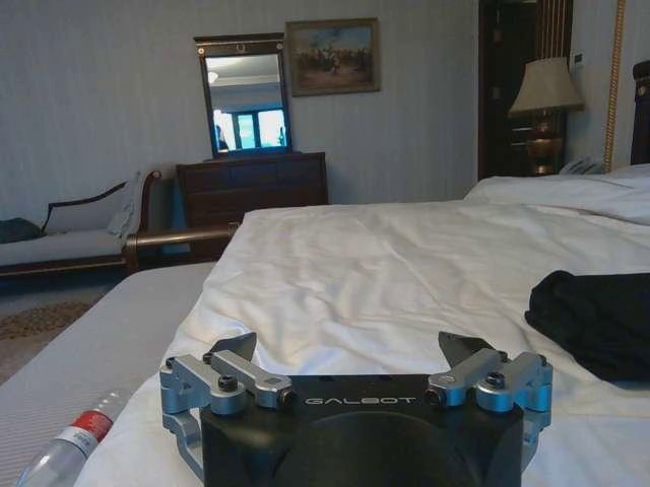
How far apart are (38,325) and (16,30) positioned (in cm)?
240.2

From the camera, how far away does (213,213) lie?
316.7 cm

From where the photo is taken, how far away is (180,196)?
3.46 metres

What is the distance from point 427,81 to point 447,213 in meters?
2.77

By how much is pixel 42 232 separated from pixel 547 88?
3940 millimetres

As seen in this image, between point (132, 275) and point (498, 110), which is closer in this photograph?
point (132, 275)

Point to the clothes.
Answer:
(599, 320)

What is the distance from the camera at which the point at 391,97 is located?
3.67 metres

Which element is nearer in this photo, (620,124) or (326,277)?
(326,277)

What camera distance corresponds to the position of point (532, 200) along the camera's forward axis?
4.908ft

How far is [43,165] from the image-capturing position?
11.050 ft

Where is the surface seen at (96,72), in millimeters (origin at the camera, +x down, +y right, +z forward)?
(-1454, -1888, 3274)

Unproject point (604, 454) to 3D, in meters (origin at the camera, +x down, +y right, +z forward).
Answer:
(0.158, 0.215, 0.307)

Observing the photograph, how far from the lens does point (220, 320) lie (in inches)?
23.04

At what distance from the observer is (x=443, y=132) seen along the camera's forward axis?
12.473 feet

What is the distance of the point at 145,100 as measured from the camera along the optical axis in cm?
337.2

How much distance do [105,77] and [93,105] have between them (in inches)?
9.63

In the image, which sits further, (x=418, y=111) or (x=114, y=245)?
(x=418, y=111)
